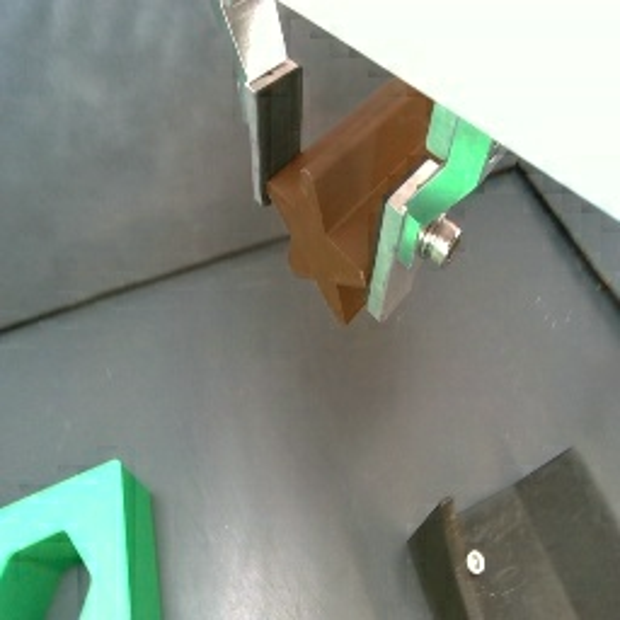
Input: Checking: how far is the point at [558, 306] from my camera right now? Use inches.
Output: 12.4 in
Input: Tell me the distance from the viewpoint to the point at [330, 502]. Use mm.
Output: 251 mm
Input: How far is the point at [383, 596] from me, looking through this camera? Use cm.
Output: 22.7 cm
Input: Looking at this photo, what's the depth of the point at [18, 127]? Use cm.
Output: 28.7 cm
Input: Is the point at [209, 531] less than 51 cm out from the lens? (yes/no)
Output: yes
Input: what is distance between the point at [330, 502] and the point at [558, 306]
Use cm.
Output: 22.8 cm
